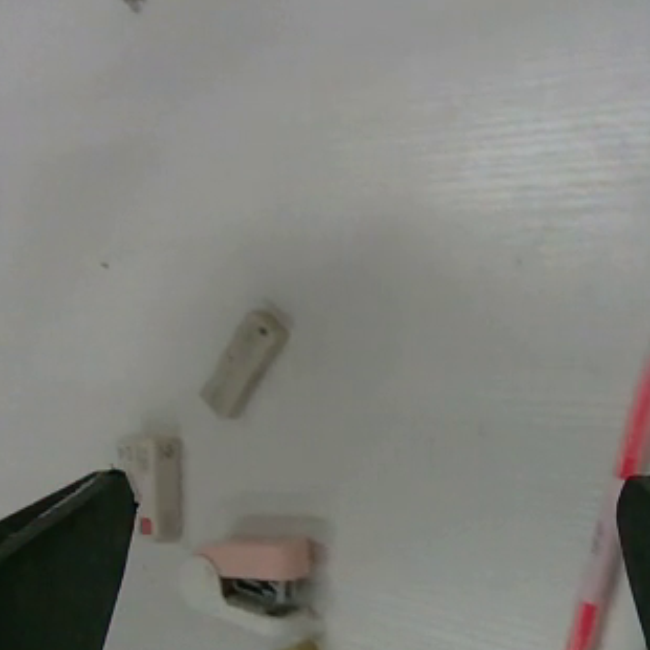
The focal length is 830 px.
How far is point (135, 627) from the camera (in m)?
0.455
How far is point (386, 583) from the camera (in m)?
0.361
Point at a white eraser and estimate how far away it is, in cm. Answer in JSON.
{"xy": [258, 338], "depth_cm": 38.3}
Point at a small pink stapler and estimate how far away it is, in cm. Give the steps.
Position in the image: (244, 579)
Endpoints: (179, 586), (309, 586)
Size in pixels = 309 - 179 = 130 px
Physical size ~ 6.3 cm
Depth = focal length * physical size / size in pixels = 830 * 6.3 / 130 = 40.2 cm
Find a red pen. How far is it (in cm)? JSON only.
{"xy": [640, 441], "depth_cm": 29.4}
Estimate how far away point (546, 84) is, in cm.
31.1
